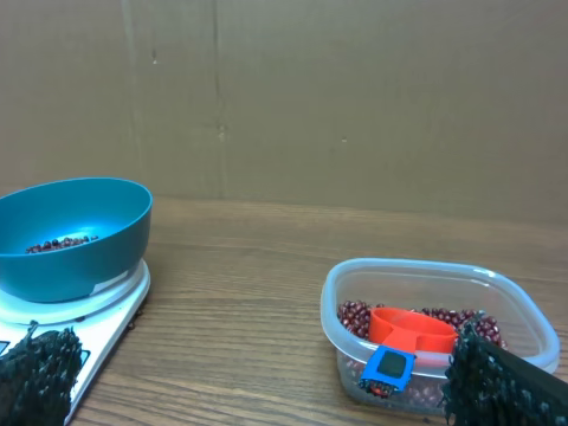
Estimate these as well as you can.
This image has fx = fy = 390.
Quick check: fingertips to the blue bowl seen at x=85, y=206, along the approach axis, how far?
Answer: Approximately 335 millimetres
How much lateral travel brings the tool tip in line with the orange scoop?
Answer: Right by 94 millimetres
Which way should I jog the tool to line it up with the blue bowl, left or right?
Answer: Left
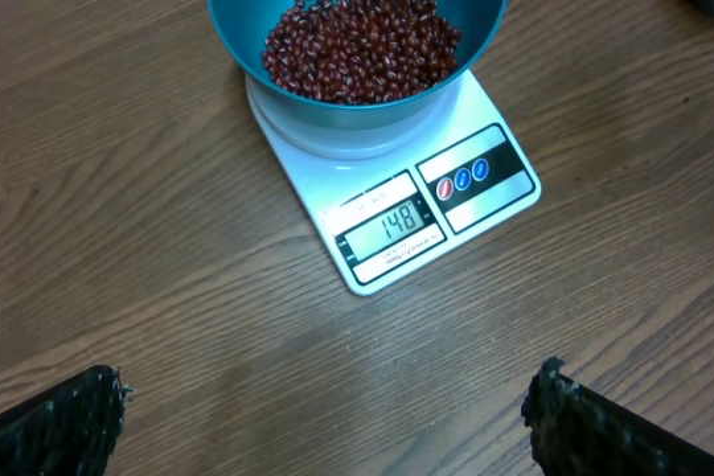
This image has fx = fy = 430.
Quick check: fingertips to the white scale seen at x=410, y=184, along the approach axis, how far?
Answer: Approximately 210 millimetres
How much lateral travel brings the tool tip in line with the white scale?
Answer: Right by 54 millimetres
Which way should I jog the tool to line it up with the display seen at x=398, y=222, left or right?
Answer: Right
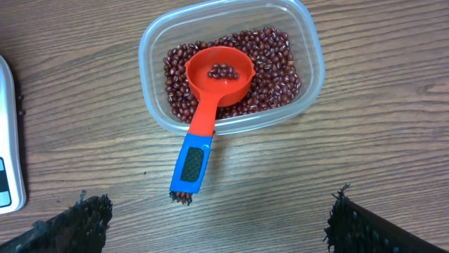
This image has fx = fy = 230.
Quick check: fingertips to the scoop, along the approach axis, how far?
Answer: Approximately 61 millimetres
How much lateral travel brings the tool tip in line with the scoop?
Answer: Left by 26 millimetres
